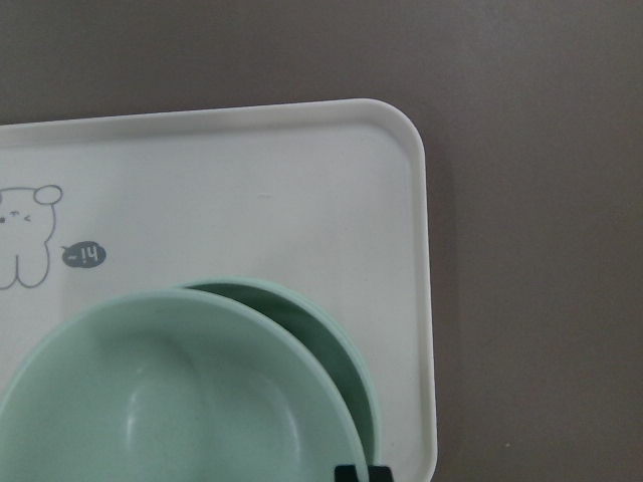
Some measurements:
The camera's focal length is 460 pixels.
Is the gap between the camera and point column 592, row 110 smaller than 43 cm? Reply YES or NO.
YES
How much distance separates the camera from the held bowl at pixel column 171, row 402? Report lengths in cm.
20.3
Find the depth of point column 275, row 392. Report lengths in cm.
20.8
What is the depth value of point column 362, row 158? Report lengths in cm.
26.2
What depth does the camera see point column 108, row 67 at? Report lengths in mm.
285
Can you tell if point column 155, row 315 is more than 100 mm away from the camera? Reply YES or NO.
YES
